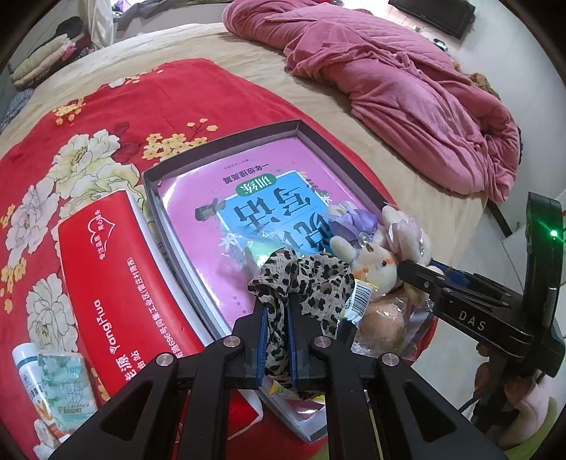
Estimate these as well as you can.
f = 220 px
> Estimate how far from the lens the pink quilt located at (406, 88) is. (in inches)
The depth is 11.1 inches.
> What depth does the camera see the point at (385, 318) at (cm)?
I'd say 16.0 centimeters.
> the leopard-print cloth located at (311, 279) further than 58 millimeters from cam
Yep
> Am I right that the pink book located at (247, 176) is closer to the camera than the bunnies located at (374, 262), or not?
Nope
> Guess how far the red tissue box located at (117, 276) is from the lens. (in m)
About 0.099 meters from the camera.
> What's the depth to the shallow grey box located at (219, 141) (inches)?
I'd estimate 9.3 inches.
